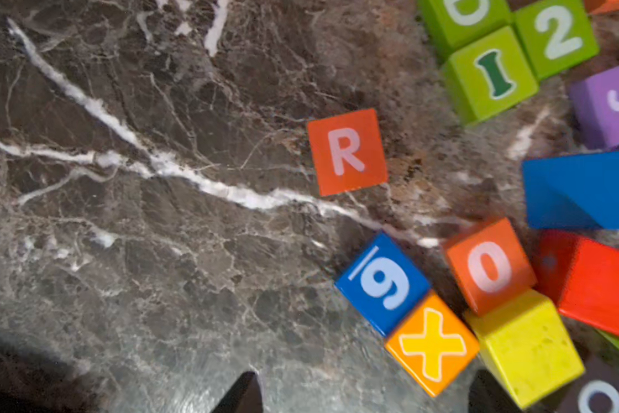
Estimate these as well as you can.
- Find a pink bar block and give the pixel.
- I can't spot any pink bar block.
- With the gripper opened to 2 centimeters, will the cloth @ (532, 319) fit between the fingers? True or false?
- I'd need a view that shows the cloth, and this one doesn't.
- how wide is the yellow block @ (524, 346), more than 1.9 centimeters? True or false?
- true
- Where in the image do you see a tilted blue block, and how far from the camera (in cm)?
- (580, 191), 15.5 centimeters
